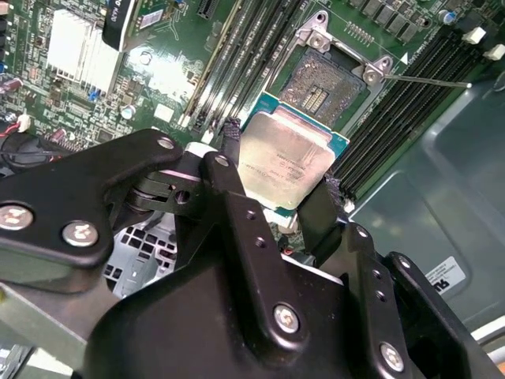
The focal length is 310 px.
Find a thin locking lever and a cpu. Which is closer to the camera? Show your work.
Thin locking lever: pixel (430, 80), depth ≈ 21.3 cm
Cpu: pixel (293, 158), depth ≈ 14.1 cm
Comparison: 14.1 < 21.3
Answer: cpu
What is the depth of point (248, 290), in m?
0.07
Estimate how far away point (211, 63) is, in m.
0.22
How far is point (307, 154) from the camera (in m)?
0.14
